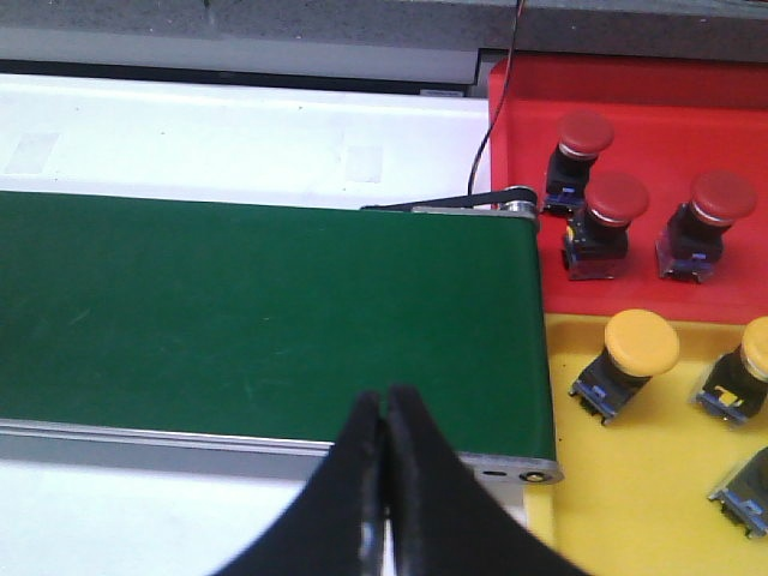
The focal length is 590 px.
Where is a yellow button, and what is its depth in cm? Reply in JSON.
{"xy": [641, 341], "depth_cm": 30.8}
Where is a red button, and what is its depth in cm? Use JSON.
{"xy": [585, 131], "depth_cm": 39.5}
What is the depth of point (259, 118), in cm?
52.0
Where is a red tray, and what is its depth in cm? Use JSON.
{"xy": [687, 119], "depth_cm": 50.7}
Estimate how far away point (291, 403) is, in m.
0.30
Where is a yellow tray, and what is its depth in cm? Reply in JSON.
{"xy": [630, 510], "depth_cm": 33.4}
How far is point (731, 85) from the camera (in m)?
0.49
